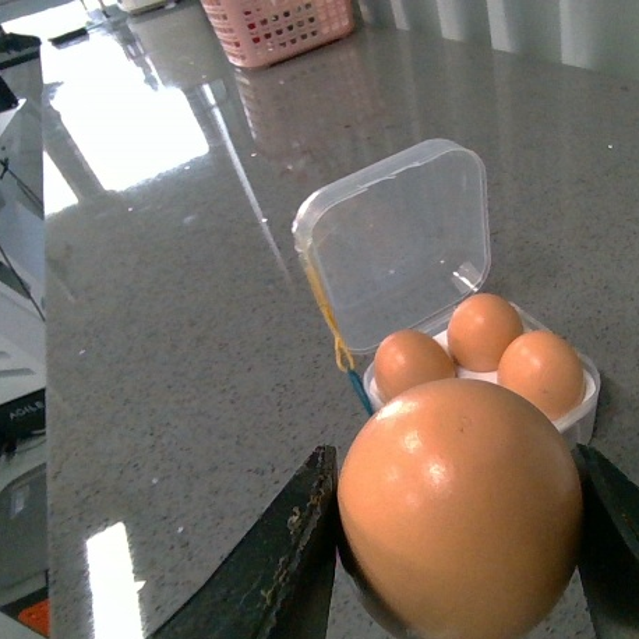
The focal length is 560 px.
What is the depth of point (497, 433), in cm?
8.4
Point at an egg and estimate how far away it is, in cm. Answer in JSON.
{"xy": [458, 515], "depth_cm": 7.9}
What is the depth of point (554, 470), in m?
0.085
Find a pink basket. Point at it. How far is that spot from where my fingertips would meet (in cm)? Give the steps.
Where the fingertips would meet: at (440, 465), depth ≈ 10.0 cm
Pink basket: at (276, 27), depth ≈ 98.7 cm
Ahead = object depth - fingertip depth = 98.7 - 10.0 = 88.7 cm
Right of the fingertips ≈ -22.3 cm
Down from the fingertips ≈ -58.5 cm
Total distance = sqrt(ahead^2 + right^2 + down^2) = sqrt(88.7^2 + (-22.3)^2 + (-58.5)^2) = 108.6 cm
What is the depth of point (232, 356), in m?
0.403
